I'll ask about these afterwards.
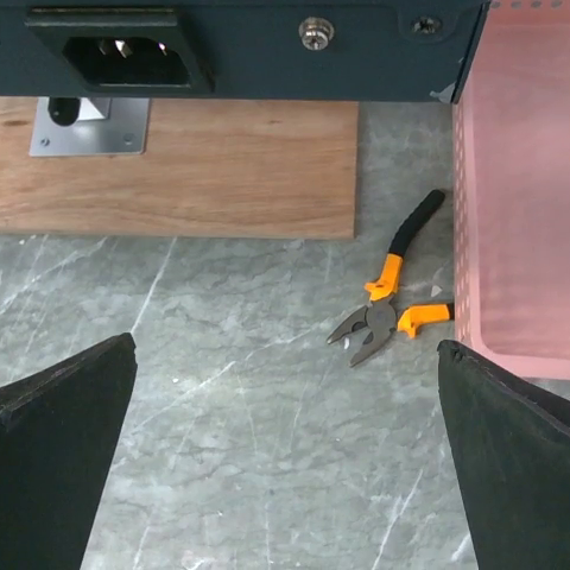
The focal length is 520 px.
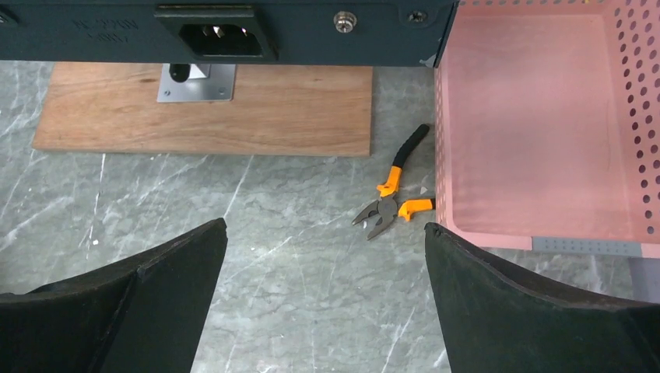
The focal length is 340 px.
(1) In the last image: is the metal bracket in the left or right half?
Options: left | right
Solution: left
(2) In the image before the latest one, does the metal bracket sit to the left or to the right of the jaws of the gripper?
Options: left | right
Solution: left
